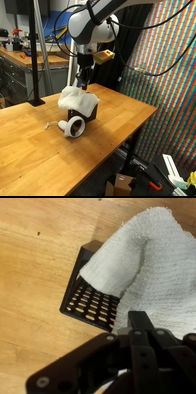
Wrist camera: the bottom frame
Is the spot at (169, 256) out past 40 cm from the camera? No.
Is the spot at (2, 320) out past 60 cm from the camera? No.
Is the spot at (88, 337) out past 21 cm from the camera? Yes.
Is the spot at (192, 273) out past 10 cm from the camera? Yes.
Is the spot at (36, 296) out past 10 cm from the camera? Yes.
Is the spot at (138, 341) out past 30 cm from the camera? No.
